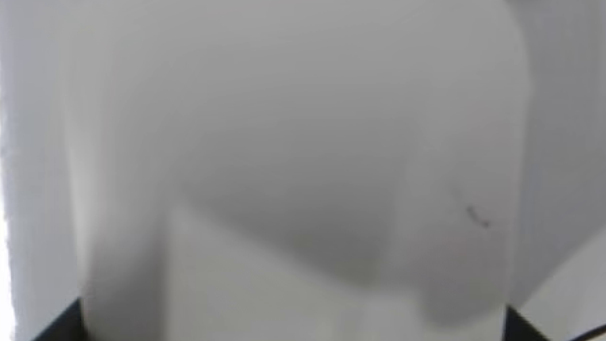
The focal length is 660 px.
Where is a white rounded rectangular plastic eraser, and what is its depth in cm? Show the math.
Pixel: (295, 127)
Endpoints: (79, 247), (510, 247)
Size in the image = 510 - 79 = 431 px
Physical size ≈ 6.2 cm
Distance = focal length * physical size / size in the image = 660 * 6.2 / 431 = 9.5 cm
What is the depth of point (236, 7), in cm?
8.7
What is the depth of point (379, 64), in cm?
8.8
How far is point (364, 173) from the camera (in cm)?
9.1
